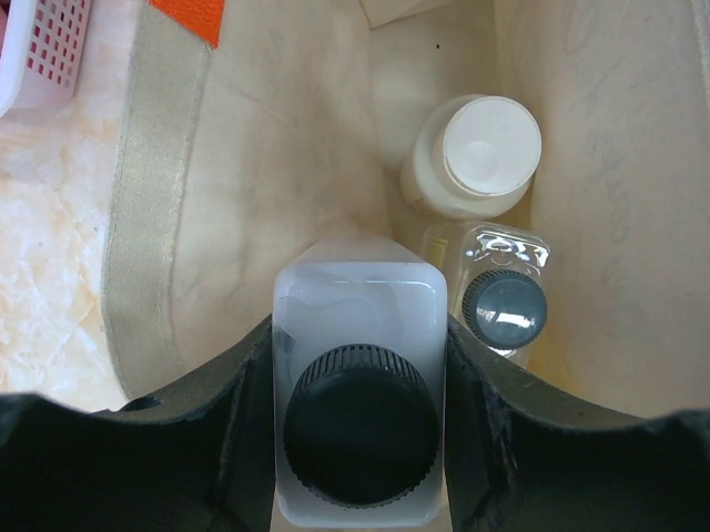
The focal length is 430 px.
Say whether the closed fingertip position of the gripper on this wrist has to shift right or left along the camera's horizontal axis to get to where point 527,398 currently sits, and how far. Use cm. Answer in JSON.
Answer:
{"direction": "right", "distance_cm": 2.9}

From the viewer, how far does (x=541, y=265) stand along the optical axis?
210mm

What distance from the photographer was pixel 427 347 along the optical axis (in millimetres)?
115

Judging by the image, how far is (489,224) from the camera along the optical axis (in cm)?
21.8

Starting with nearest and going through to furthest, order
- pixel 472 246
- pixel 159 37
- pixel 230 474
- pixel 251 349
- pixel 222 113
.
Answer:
pixel 230 474 → pixel 251 349 → pixel 159 37 → pixel 222 113 → pixel 472 246

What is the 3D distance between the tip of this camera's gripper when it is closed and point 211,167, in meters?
0.08

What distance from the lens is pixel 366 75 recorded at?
0.34 metres

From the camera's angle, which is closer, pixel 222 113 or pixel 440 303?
pixel 440 303

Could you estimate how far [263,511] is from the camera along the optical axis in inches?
4.36

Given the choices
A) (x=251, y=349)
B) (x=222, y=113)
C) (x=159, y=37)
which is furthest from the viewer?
(x=222, y=113)

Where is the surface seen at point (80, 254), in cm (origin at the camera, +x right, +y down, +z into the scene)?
(-24.2, -1.1, 37.1)

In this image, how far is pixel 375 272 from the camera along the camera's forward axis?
4.46 inches

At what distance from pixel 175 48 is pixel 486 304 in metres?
0.15

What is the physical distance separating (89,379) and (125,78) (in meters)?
0.26

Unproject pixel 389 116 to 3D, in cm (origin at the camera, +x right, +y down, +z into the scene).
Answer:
(2.4, -12.2, 35.1)

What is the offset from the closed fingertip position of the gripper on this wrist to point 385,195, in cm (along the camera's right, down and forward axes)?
(1.9, -7.7, 20.7)

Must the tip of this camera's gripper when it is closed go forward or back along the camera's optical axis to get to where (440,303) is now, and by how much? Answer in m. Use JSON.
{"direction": "back", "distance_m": 0.032}

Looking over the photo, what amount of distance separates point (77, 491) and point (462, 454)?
0.09m

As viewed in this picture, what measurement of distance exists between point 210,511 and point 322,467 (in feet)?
0.10

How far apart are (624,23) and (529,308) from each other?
12.9 centimetres

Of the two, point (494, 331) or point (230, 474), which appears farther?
point (494, 331)

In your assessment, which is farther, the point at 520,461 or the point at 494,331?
the point at 494,331

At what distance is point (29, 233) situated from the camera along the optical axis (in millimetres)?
370

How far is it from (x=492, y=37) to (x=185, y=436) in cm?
37.1

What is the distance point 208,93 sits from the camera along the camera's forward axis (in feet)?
0.52

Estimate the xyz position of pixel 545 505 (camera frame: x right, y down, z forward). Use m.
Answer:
(0.027, 0.035, 0.063)

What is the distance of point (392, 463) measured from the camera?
100 millimetres
